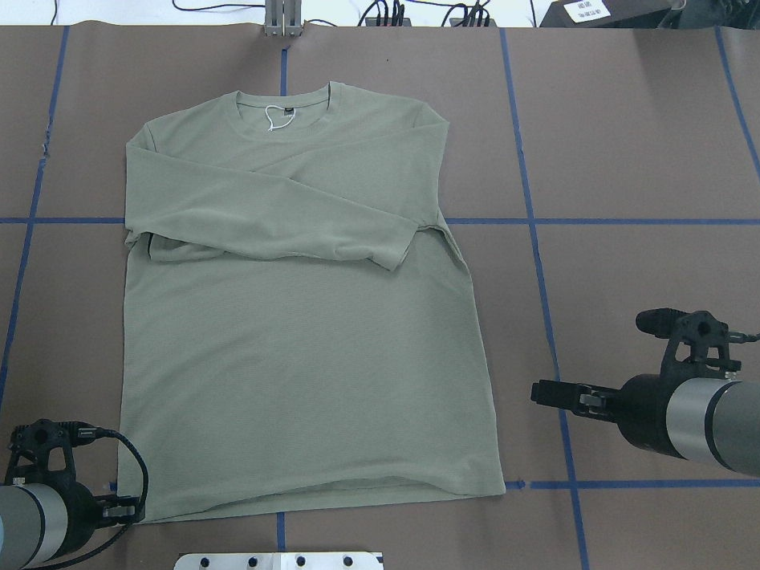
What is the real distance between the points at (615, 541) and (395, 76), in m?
0.80
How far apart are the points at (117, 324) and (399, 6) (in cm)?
84.4
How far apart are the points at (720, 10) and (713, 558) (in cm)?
105.6
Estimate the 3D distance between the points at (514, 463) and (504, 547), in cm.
10.9
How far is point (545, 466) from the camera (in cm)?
76.7
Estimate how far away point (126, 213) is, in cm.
89.1
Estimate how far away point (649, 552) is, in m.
0.73
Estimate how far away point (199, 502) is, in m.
0.74
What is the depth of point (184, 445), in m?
0.77
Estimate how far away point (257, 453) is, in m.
0.77
